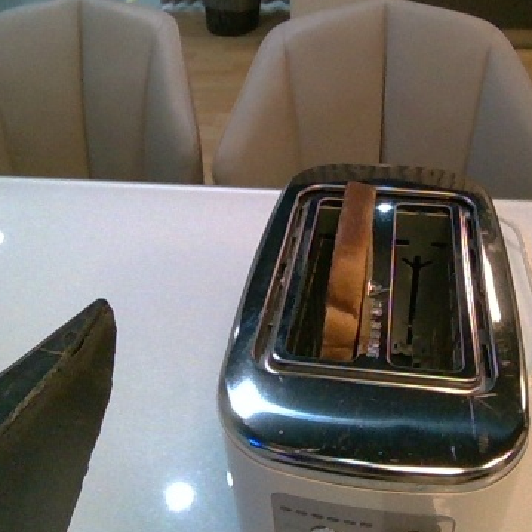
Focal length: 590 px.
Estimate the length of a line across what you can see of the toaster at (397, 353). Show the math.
True size: about 15.1 cm
Endpoints: (225, 353), (522, 353)
Size in the image = 522 - 225 = 297 px
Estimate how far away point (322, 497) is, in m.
0.270
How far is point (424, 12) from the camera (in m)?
0.886
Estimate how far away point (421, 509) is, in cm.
26.1
